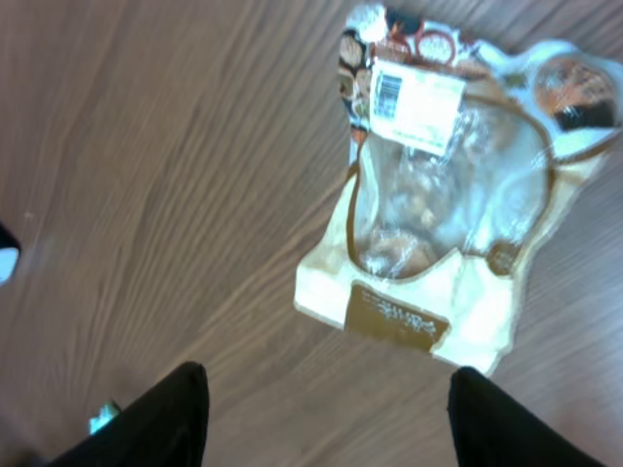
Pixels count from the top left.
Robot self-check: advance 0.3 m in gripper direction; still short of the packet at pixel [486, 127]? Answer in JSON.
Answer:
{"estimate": false}
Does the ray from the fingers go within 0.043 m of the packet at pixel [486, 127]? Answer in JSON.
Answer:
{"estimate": false}
